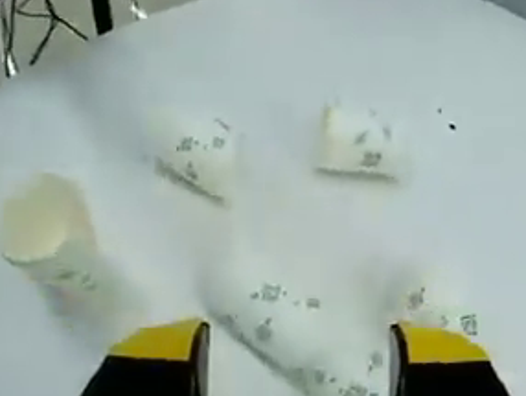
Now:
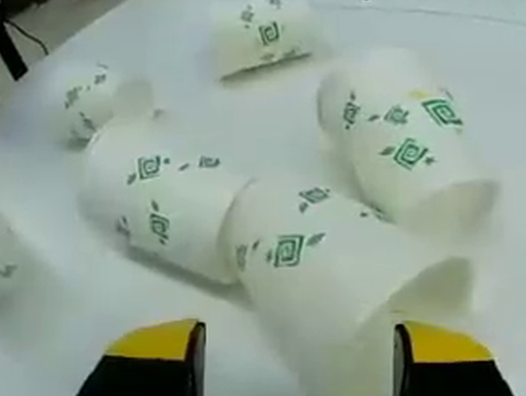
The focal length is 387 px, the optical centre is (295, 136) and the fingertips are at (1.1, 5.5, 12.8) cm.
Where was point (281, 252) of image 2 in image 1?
[350, 393]
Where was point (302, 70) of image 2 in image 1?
[383, 192]
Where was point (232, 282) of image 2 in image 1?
[295, 374]
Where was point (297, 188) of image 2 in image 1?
[368, 349]
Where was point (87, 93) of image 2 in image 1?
[203, 151]
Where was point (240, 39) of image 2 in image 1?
[345, 149]
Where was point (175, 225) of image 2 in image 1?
[277, 338]
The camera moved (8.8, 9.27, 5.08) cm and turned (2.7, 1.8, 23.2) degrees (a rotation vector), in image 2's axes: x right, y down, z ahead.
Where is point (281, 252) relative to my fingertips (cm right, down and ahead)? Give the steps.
Same point in image 1: (350, 393)
Lens distortion: too large to triangulate
Depth by eye ≈ 12.8 cm
Right of the camera = (x - centre x) × depth / focal length = (281 - 295) × 12.8 / 387 = -0.5 cm
Down from the camera = (y - centre y) × depth / focal length = (252 - 136) × 12.8 / 387 = 3.8 cm
From the fingertips = (right, down, depth) - fingertips = (-0.5, 3.8, 12.8) - (1.1, 5.5, 12.8) = (-1.6, -1.7, 0.0) cm
Would the fingertips close on that exact spot? maybe
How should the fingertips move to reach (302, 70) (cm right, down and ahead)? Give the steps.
Same point in image 1: (383, 192)
Lens distortion: small
With the camera's turn undone = (383, 192) rotated by (-2.7, -1.8, -23.2) degrees = (390, 173)
Parallax in y = 173 - 70 = 103 px
Pixels from centre = 173 - 136 = 37 px
Depth = (focal length × move down - pixels from centre × move ahead) / parallax = (387 × 9.27 - 37 × 5.08) / 103 = (3587.49 - 187.96) / 103 = 3399.53 / 103 = 33.0 cm
Right of the camera = (x - centre x) × depth / focal length = (302 - 295) × 33.0 / 387 = 0.6 cm
Down from the camera = (y - centre y) × depth / focal length = (70 - 136) × 33.0 / 387 = -5.6 cm
From the fingertips = (right, down, depth) - fingertips = (0.6, -5.6, 33.0) - (1.1, 5.5, 12.8) = (-0.5, -11.1, 20.2) cm
Would the fingertips close on that exact spot? no
